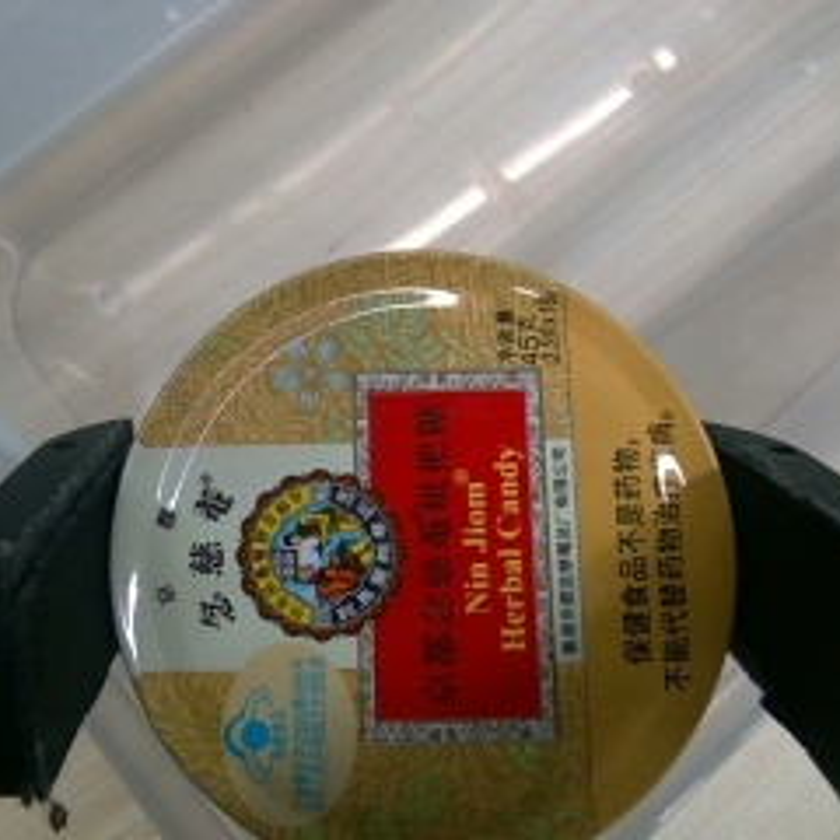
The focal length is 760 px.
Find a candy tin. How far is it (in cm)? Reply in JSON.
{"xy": [425, 544], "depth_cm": 8.0}
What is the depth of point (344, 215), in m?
0.225
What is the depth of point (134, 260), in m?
0.224
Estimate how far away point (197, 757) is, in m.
0.078
